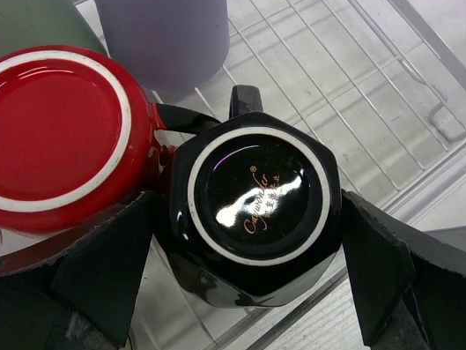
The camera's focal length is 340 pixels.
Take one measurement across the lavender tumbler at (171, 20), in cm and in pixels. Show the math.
True span ≈ 7.2 cm
Edges: (102, 25), (226, 17)
Apparent span = √((226 - 102)² + (25 - 17)²) = 124 px
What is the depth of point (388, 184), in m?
0.287
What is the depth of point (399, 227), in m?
0.106
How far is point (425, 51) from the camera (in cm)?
33.5
